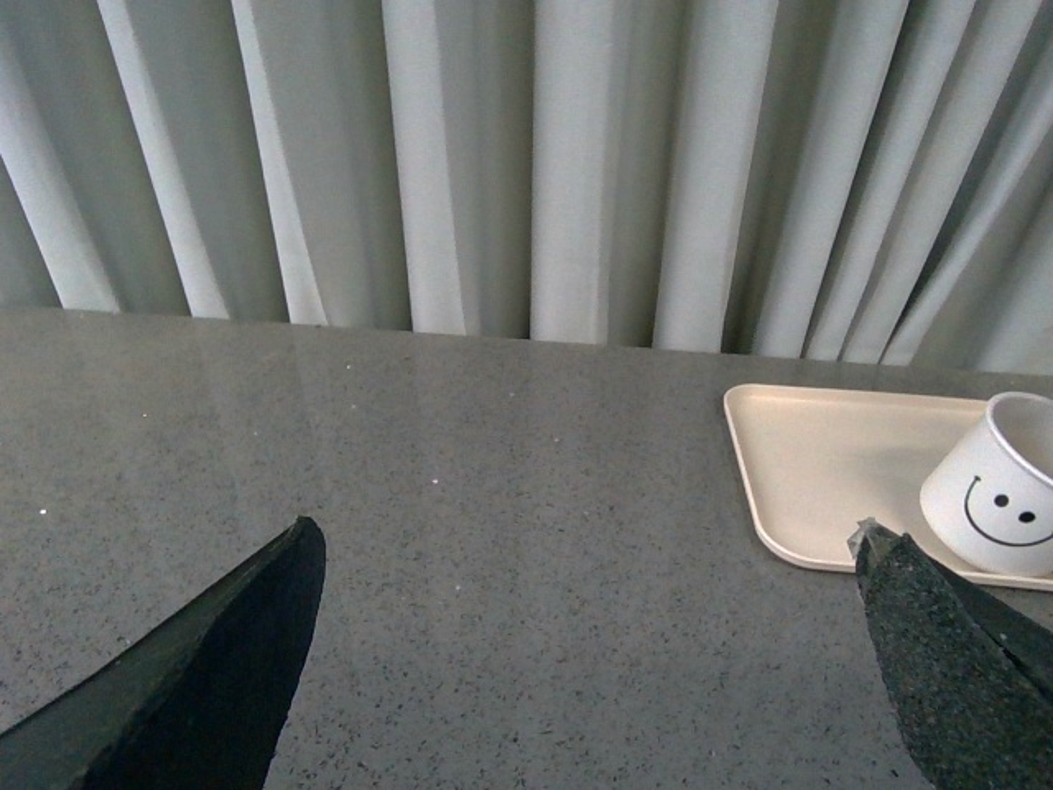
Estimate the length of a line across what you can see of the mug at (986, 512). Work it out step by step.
Physical size ≈ 10.7 cm
Edges: (986, 407), (986, 570)
Size in pixels = 570 - 407 = 163 px
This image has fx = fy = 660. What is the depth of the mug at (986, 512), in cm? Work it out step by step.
Distance = focal length × physical size / size in pixels = 660 × 10.7 / 163 = 43.3 cm
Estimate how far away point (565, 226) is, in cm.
61.1
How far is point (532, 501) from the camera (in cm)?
47.1
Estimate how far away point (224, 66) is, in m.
0.591
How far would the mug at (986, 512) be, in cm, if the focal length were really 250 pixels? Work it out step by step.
Distance = focal length × physical size / size in pixels = 250 × 10.7 / 163 = 16.4 cm
